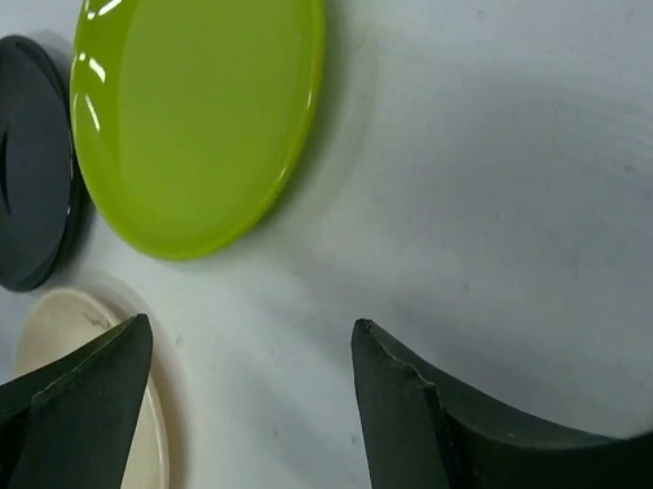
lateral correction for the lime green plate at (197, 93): Left.
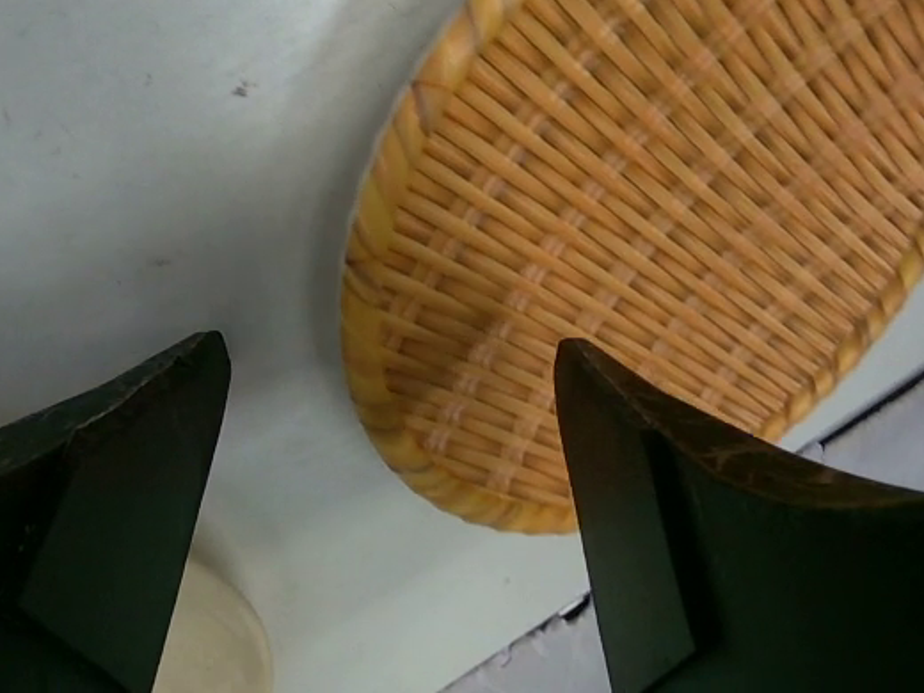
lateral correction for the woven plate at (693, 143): Right.
